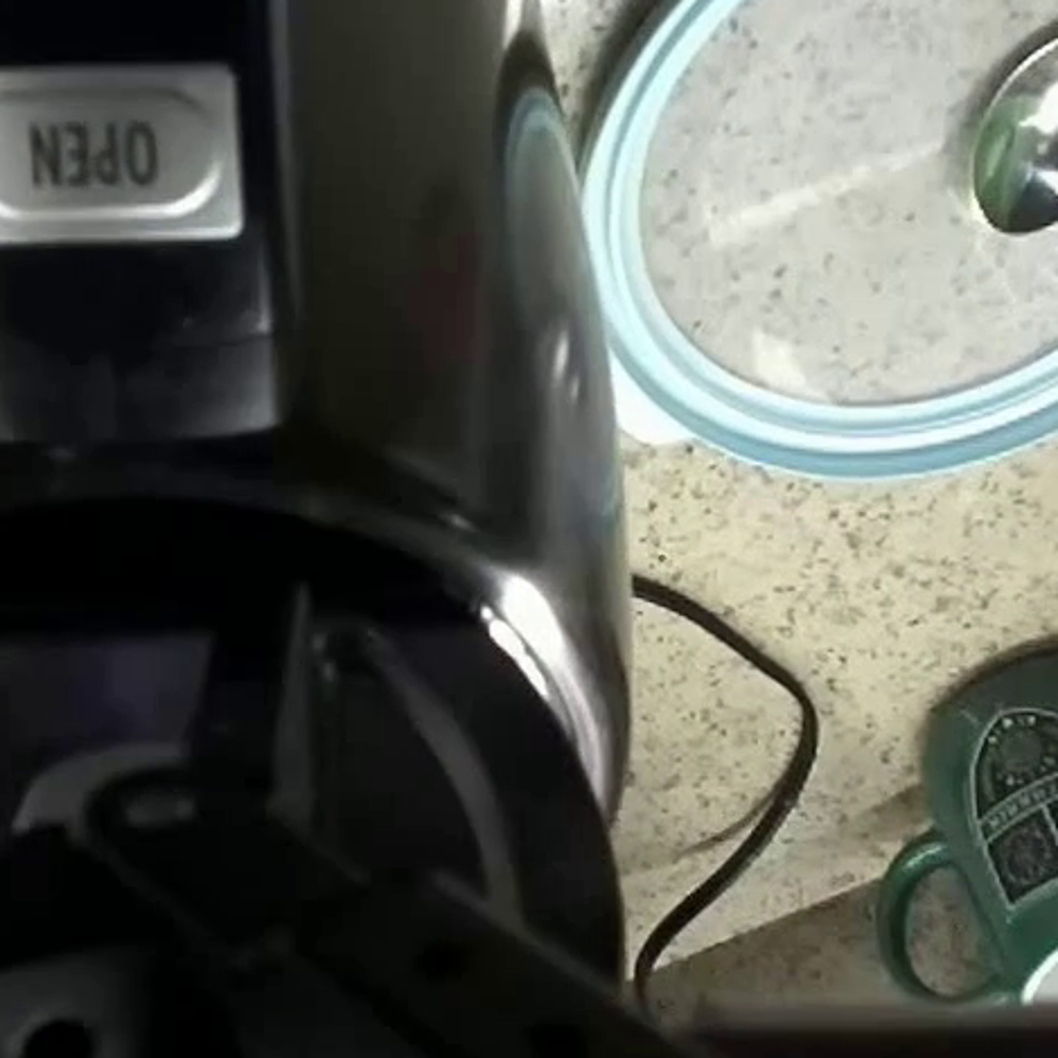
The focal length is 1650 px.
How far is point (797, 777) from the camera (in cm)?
60.0
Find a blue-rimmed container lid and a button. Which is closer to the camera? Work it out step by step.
Blue-rimmed container lid: at (869, 341), depth ~ 47.6 cm
Button: at (89, 150), depth ~ 17.7 cm
Depths: 17.7 < 47.6
Closer to the camera: button
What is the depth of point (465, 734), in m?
0.178
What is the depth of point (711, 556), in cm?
53.0
